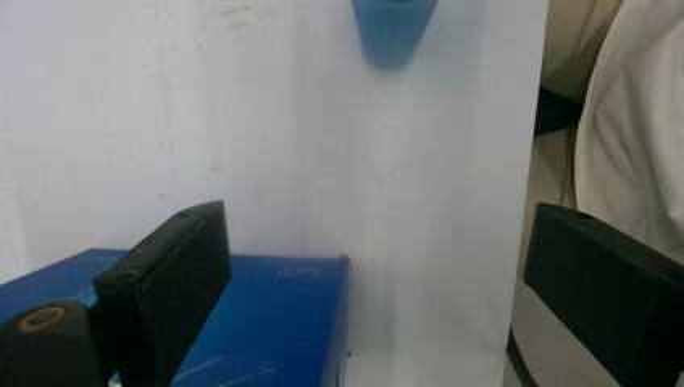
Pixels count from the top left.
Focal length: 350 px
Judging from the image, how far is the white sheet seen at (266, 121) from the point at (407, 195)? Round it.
0.13 m
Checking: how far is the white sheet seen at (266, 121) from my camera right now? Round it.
0.28 m
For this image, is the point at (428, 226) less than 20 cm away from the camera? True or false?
false
